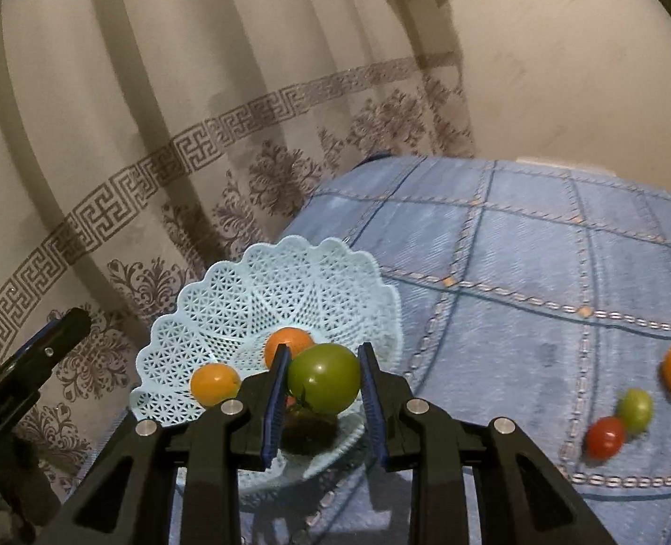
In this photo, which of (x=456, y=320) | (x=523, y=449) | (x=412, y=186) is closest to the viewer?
(x=523, y=449)

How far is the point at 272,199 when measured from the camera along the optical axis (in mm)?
470

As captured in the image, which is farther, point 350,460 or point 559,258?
point 559,258

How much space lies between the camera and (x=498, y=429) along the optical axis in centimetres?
6.3

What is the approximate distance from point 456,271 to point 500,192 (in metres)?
0.158

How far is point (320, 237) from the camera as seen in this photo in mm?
345

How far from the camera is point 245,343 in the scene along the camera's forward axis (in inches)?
10.16

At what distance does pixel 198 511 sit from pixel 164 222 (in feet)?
1.214

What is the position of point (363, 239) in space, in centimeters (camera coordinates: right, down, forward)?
(3.1, -3.6, 31.9)

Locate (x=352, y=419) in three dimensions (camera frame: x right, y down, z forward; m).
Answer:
(0.009, 0.074, 0.133)

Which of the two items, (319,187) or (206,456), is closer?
(206,456)

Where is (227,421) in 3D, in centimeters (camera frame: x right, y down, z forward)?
(-2.9, 4.1, 6.8)

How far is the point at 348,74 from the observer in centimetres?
47.8

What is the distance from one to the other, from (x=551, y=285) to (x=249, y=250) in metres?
0.278

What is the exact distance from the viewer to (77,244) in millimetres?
235

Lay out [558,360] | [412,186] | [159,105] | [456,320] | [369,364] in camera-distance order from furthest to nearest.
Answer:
[412,186], [159,105], [456,320], [558,360], [369,364]

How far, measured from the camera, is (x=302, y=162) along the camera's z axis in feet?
1.394

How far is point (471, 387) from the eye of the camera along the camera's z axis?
6.61 inches

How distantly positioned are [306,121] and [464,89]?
2.524ft

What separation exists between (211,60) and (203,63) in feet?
0.047

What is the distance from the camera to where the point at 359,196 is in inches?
15.57

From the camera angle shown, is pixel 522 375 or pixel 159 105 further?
pixel 159 105

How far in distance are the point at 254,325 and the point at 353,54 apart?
1.789 ft
